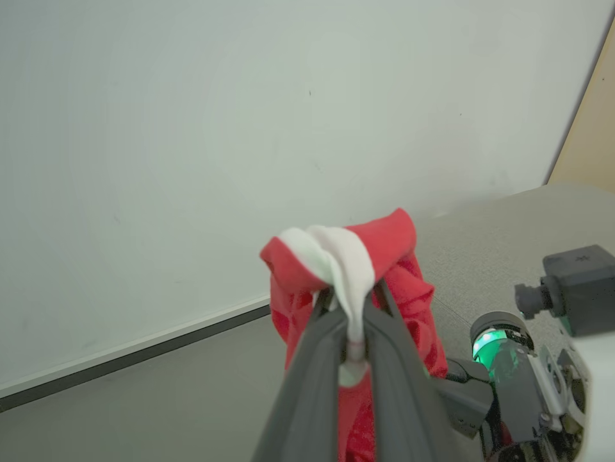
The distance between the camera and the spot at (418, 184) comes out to 100 cm.
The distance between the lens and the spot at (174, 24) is 55 cm.
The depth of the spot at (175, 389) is 75 cm.
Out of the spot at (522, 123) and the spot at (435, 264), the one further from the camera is the spot at (522, 123).
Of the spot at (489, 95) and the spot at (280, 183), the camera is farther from the spot at (489, 95).
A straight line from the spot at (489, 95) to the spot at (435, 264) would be 71 cm long.
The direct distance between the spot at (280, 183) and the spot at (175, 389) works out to 54 cm.
